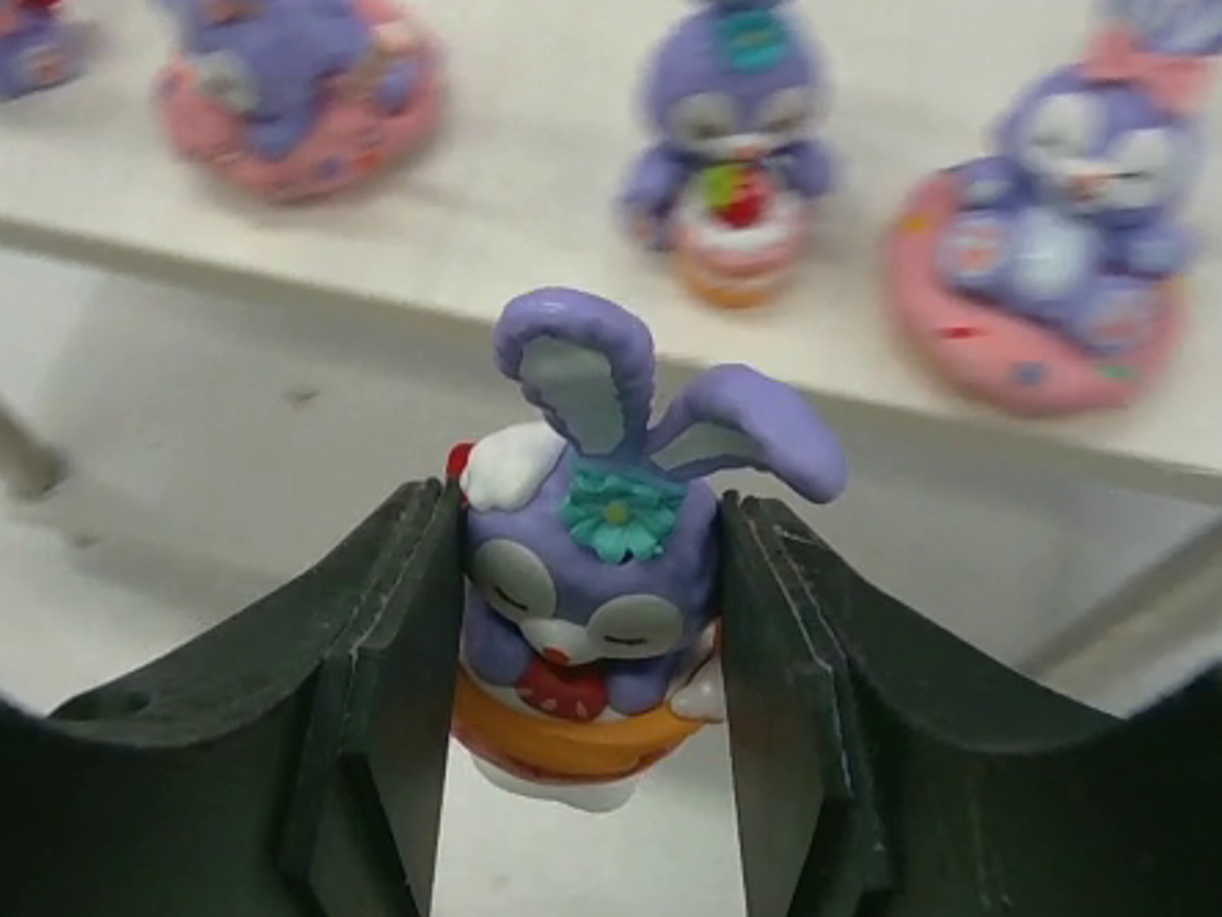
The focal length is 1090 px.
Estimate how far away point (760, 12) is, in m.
0.200
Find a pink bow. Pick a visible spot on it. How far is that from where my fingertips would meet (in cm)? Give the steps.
Where the fingertips would meet: pixel (573, 450), depth ≈ 14.9 cm
Pink bow: pixel (1116, 56), depth ≈ 20.3 cm
Ahead = object depth − fingertip depth = 20.3 − 14.9 = 5.4 cm
Right of the fingertips ≈ 10.1 cm
Down from the fingertips ≈ -6.7 cm
Distance = √(ahead² + right² + down²) = √(5.4² + 10.1² + (-6.7)²) = 13.3 cm
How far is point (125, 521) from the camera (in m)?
0.505
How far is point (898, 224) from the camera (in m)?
0.231
